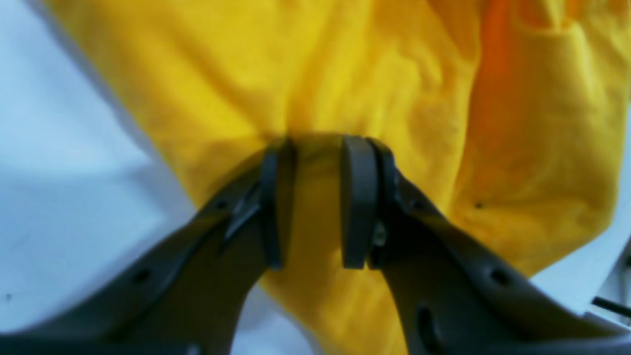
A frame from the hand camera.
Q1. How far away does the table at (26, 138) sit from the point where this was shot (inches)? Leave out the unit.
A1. 3.5

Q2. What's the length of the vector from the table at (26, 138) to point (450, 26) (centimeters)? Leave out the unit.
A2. 16.1

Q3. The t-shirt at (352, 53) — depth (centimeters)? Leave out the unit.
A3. 11.9

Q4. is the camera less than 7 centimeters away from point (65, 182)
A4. nope

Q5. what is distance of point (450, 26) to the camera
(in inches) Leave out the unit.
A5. 5.3

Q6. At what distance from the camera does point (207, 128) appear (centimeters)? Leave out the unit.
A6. 10.2

